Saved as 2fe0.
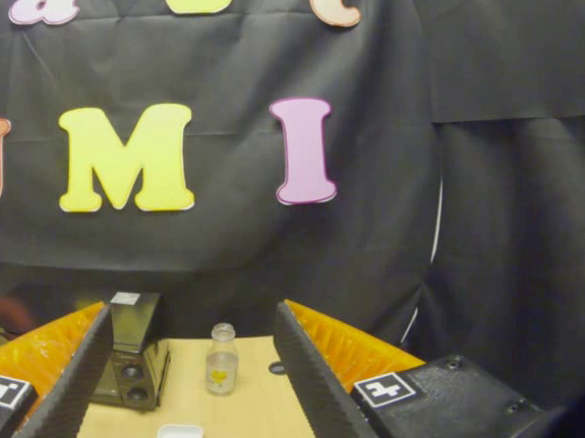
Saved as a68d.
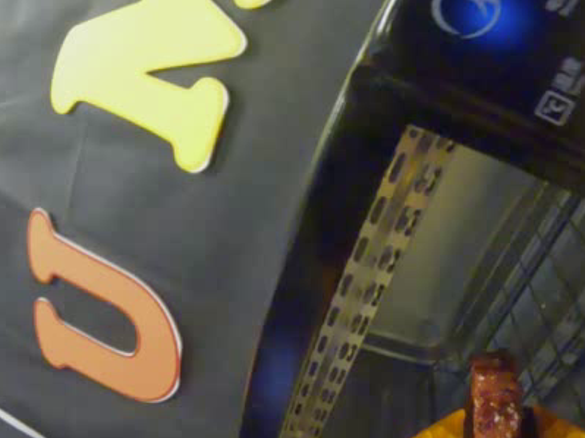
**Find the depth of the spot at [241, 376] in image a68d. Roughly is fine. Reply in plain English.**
I'd say 67 cm.

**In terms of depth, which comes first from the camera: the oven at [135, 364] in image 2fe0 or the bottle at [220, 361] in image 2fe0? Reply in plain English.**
It looks like the oven is nearer.

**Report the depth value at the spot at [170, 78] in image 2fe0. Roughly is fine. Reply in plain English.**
The depth is 70 cm.

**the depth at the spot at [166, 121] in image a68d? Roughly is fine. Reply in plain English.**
Roughly 54 cm from the viewpoint.

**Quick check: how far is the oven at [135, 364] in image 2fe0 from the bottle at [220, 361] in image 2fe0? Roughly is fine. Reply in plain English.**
I'd say 16 cm.

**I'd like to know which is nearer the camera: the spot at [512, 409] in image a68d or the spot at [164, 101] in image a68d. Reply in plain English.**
The spot at [512, 409] in image a68d, I think.

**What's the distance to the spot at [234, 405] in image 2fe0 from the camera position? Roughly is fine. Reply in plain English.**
The spot at [234, 405] in image 2fe0 sits about 53 cm away.

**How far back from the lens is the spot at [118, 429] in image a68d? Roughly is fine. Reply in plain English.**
Roughly 84 cm from the viewpoint.

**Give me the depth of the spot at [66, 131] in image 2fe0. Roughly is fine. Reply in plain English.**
Approximately 64 cm.

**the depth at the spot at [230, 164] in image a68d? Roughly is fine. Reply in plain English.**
About 53 cm.

